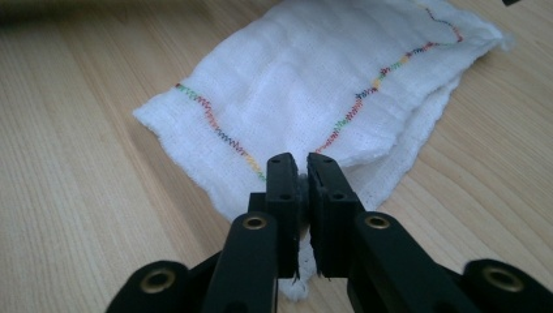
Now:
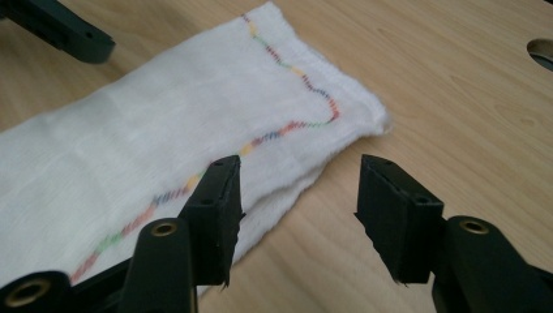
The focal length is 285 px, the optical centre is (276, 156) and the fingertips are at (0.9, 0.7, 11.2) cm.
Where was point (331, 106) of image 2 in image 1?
[455, 32]
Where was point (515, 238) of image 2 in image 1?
out of view
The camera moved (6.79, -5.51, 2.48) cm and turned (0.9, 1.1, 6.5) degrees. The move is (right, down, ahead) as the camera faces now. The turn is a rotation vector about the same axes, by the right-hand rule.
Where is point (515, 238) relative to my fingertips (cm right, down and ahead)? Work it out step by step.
Match in image 1: out of view, so can't triangulate
Depth by eye ≈ 16.1 cm
Right of the camera ≈ 13.7 cm
Down from the camera ≈ 4.7 cm
From the fingertips = (right, down, depth) − fingertips = (13.7, 4.7, 16.1) − (0.9, 0.7, 11.2) = (12.8, 4.0, 4.9) cm
Between the fingers? no
